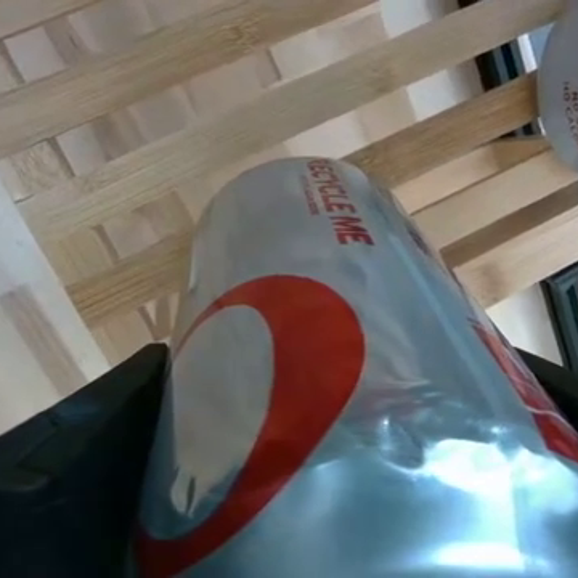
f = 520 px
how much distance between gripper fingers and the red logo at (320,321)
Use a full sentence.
The straight-line distance between the gripper tips and the red logo at (320,321) is 3.7 cm.
